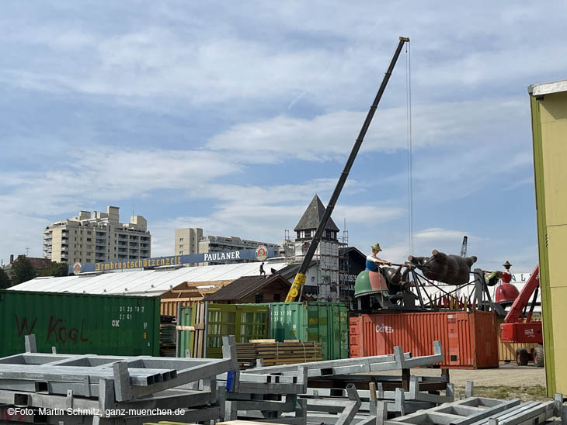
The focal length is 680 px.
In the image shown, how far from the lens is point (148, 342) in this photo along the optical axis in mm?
21406

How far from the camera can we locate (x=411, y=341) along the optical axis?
25062 mm

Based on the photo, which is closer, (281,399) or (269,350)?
(281,399)

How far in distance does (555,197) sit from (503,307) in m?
15.4

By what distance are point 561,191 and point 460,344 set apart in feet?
36.4

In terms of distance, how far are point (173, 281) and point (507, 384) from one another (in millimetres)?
45395

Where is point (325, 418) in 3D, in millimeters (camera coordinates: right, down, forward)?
(560, 2726, 8945)

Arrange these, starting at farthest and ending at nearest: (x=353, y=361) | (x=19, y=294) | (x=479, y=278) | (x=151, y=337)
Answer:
1. (x=479, y=278)
2. (x=151, y=337)
3. (x=19, y=294)
4. (x=353, y=361)

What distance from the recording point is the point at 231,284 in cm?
4350

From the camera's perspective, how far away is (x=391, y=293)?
26328 millimetres

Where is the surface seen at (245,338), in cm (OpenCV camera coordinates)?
(-129, 423, 2266)

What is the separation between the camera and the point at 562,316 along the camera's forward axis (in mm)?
14102

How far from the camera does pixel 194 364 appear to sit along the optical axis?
6.57 meters

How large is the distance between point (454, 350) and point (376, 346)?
10.6 ft

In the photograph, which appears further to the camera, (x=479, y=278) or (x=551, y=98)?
(x=479, y=278)

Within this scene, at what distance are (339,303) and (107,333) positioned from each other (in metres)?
9.03

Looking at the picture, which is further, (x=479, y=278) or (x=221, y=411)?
(x=479, y=278)

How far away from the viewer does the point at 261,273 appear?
174 ft

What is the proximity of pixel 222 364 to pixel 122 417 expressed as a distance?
3.88 feet

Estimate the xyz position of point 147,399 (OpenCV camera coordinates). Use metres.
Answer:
(-1.21, 1.65, 5.99)

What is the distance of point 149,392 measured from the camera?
5734 millimetres

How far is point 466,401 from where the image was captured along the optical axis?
930cm

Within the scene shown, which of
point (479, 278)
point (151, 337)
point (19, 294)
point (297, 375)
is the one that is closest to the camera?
point (297, 375)
